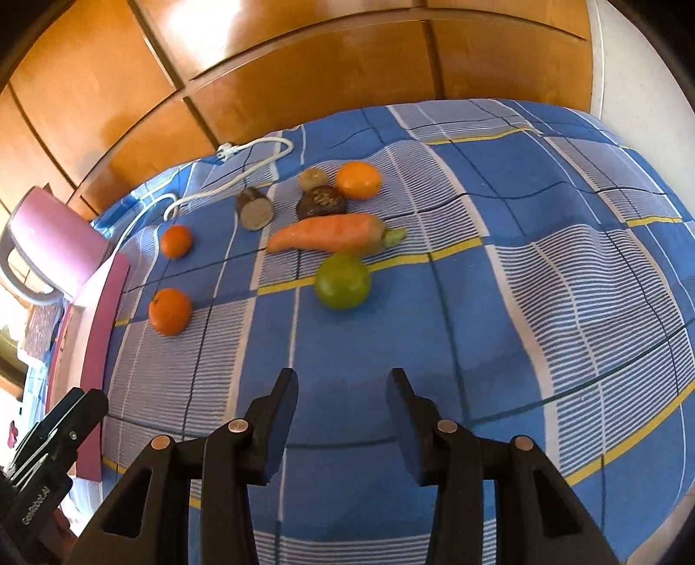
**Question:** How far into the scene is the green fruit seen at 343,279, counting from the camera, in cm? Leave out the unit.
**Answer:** 14.6

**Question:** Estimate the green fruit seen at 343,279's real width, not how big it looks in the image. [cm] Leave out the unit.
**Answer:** 3.2

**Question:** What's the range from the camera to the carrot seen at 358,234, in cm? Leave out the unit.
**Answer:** 16.0

